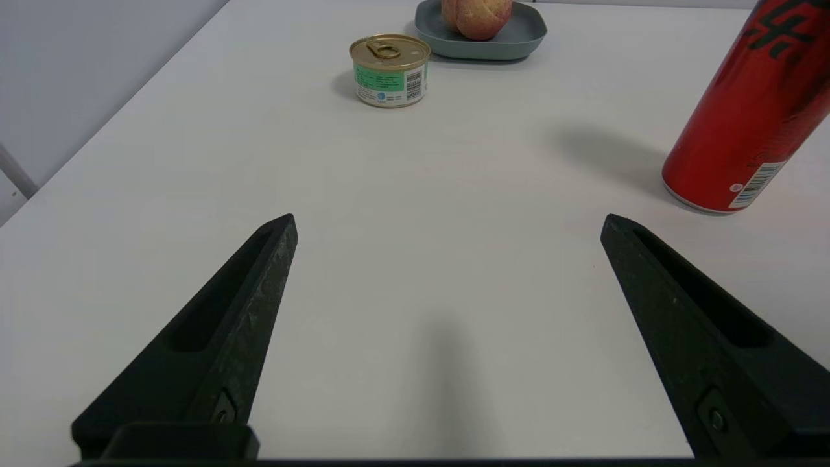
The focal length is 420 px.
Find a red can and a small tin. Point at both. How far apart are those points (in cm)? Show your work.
Red can: at (753, 111), depth ≈ 22.0 cm
Small tin: at (390, 70), depth ≈ 32.2 cm
Gap in the image plane ≈ 20.8 cm
Depth gap = 32.2 - 22.0 = 10.2 cm
Total distance = sqrt(gap in the image plane^2 + depth gap^2) = sqrt(20.8^2 + 10.2^2) = 23.2 cm
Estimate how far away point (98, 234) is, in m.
0.242
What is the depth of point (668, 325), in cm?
9.2
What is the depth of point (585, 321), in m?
0.205
